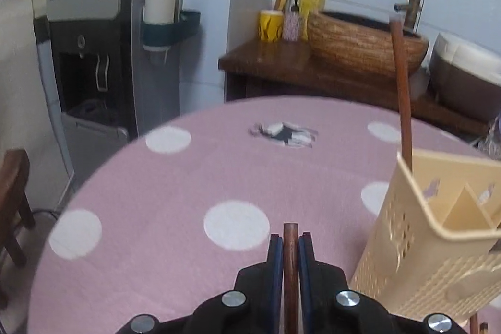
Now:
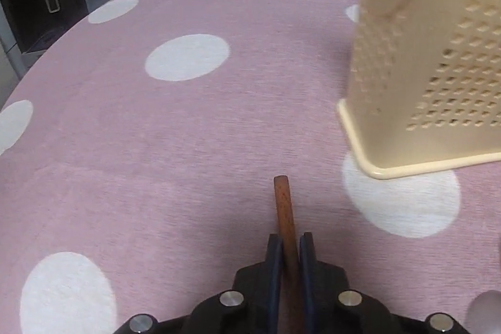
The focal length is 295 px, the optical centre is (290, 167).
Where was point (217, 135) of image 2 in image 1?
hidden
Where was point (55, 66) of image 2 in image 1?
[118, 187]
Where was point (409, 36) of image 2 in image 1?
[387, 294]
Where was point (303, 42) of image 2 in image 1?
[324, 227]
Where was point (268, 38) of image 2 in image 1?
[299, 219]
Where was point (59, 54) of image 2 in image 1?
[120, 174]
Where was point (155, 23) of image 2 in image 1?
[208, 176]
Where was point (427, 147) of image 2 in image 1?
hidden
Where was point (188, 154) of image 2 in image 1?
hidden
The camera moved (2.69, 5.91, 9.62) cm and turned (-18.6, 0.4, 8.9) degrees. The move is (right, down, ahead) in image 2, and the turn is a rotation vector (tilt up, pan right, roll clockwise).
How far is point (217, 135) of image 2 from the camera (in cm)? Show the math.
Match in image 1: hidden, so can't triangulate
Estimated depth ~ 16.8 cm
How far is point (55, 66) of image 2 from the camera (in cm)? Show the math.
Match in image 1: (118, 187)
Lens distortion: too large to triangulate
Estimated depth ~ 21.7 cm
